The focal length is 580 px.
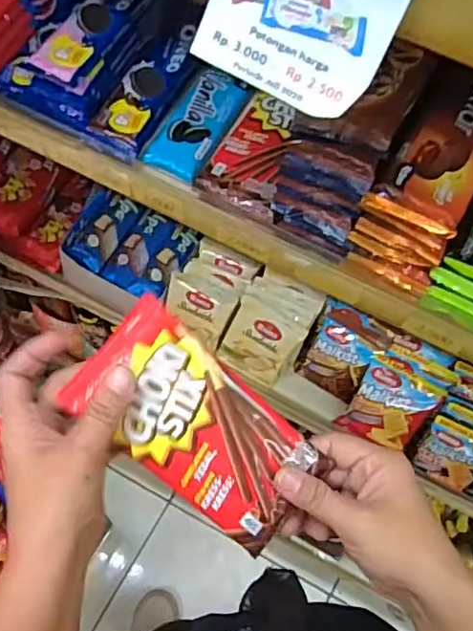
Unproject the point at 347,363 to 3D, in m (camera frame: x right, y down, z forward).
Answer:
(0.127, 0.062, 0.691)

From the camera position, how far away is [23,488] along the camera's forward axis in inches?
10.51

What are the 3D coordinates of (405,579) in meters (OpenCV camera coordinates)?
(0.089, 0.140, 0.294)

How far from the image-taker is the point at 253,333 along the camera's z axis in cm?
68.7

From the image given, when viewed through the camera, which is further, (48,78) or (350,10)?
(48,78)

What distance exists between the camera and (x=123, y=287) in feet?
2.322

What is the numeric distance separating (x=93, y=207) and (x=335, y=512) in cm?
55.6

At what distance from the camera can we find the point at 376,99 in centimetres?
40.6

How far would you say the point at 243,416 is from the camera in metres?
0.318

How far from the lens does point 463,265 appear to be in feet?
1.463

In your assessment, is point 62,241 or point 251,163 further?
point 62,241

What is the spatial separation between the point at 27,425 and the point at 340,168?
278 mm

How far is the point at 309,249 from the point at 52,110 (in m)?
0.247

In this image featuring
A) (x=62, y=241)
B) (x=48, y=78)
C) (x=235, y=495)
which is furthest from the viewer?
(x=62, y=241)

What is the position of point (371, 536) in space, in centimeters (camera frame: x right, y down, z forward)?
(7.1, 11.8, 29.8)

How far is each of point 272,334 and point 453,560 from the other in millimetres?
404

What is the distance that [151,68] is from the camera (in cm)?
55.6

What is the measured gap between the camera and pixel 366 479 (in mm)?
321

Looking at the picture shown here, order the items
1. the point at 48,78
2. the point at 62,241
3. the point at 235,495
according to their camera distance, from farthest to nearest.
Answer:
the point at 62,241, the point at 48,78, the point at 235,495

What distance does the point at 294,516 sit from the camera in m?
0.333

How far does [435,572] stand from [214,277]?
0.458m

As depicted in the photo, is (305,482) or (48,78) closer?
(305,482)

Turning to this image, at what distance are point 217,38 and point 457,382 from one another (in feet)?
1.523
